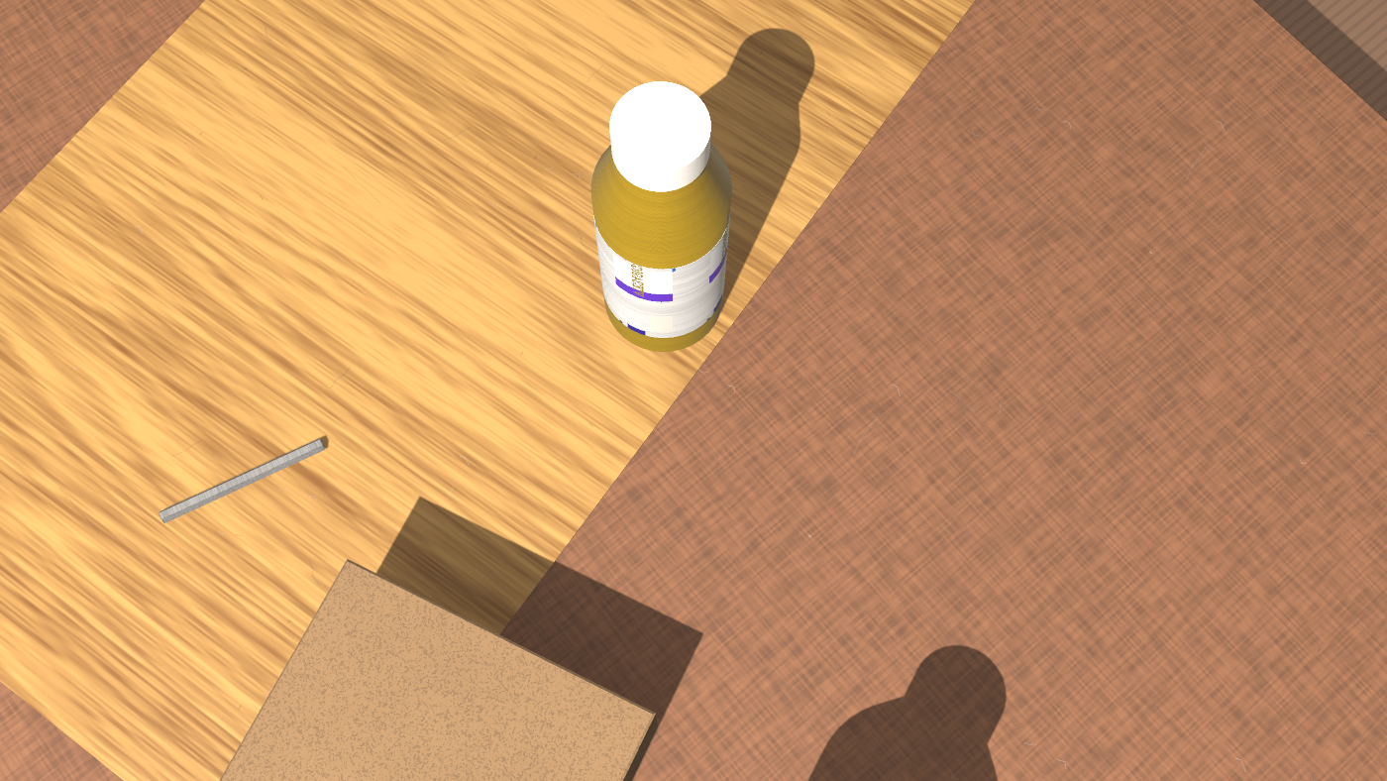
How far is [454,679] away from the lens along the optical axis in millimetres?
440

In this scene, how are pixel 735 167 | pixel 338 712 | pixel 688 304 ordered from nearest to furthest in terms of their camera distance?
pixel 338 712 < pixel 688 304 < pixel 735 167

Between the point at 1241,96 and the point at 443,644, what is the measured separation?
38.4 cm

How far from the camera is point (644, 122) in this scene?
413mm

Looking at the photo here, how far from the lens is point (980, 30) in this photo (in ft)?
1.893

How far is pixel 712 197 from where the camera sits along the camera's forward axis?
1.433ft

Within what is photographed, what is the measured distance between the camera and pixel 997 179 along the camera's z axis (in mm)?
555

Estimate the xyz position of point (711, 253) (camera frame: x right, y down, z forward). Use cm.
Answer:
(0.6, -4.5, 46.0)

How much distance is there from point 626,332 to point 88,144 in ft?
0.754

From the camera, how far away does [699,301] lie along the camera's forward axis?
19.39 inches

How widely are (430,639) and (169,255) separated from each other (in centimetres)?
20.1

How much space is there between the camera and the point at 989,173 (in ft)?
1.823

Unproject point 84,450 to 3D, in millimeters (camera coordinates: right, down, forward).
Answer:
(-224, 22, 514)

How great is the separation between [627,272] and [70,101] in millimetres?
259

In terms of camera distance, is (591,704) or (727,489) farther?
(727,489)

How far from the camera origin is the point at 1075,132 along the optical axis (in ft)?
1.844

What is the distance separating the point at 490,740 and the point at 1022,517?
0.683 feet

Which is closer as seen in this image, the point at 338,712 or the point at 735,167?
the point at 338,712

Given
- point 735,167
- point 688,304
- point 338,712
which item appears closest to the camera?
point 338,712

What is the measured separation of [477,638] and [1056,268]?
0.264 meters

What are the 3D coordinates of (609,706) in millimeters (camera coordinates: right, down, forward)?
(-26, 99, 438)

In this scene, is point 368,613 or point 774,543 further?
point 774,543

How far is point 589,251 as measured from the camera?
1.777ft
